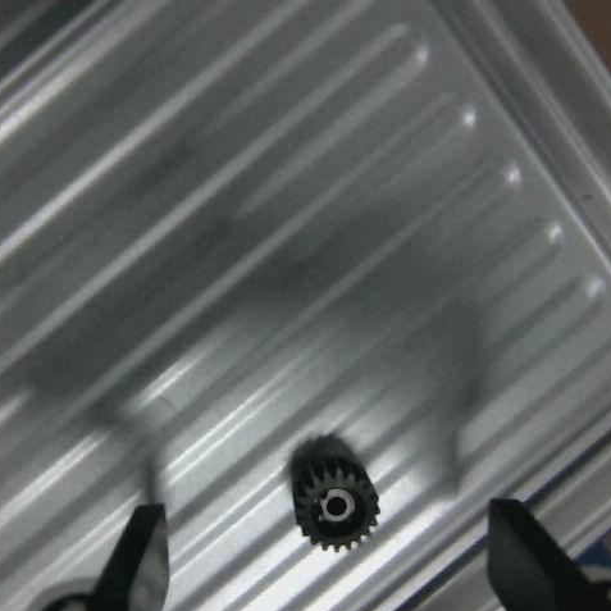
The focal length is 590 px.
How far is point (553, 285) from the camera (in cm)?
15.6
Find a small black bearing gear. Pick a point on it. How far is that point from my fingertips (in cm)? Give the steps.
Where the fingertips would meet: at (325, 526), depth ≈ 16.0 cm
Small black bearing gear: at (333, 492), depth ≈ 14.8 cm
Forward = object depth − fingertip depth = 14.8 − 16.0 = -1.2 cm
Right of the fingertips ≈ 0.1 cm
Down from the fingertips ≈ -1.3 cm
Straight-line distance = √(forward² + right² + down²) = √((-1.2)² + 0.1² + (-1.3)²) = 1.8 cm
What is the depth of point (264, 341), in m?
0.15
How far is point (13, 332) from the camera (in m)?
0.14
